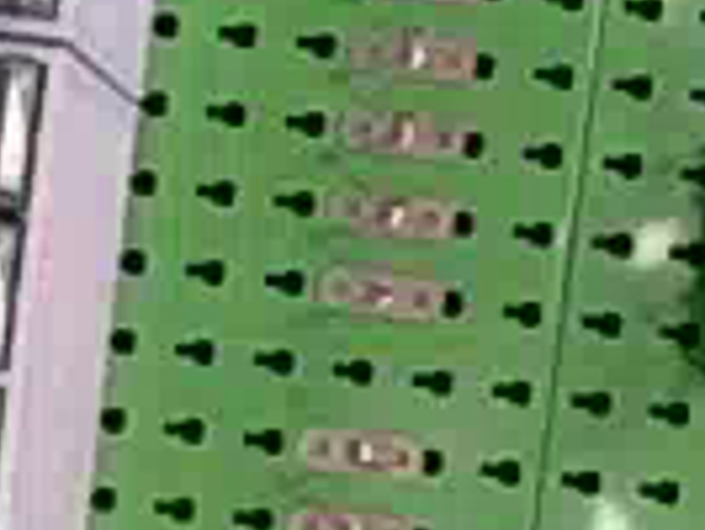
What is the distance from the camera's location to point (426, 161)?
724mm

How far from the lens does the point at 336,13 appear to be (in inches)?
28.91

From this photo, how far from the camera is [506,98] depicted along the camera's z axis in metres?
0.724

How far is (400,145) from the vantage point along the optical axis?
72.5cm

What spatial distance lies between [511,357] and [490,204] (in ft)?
0.319

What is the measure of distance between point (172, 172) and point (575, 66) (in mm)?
261

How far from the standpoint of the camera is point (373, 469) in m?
0.709

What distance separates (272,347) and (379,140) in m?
0.145

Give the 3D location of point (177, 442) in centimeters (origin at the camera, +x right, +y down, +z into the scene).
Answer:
(-10.8, 11.2, 71.9)

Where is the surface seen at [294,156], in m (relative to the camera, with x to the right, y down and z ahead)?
(-0.035, -0.067, 0.729)

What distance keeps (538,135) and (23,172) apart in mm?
316

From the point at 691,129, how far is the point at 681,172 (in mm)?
27

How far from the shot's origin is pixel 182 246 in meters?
0.728

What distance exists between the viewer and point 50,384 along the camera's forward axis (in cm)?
61.7

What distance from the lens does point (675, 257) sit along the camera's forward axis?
0.725 meters

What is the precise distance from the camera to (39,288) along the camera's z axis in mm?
581

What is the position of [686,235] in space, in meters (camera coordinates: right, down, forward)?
(0.210, -0.018, 0.710)

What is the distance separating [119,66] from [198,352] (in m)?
0.186
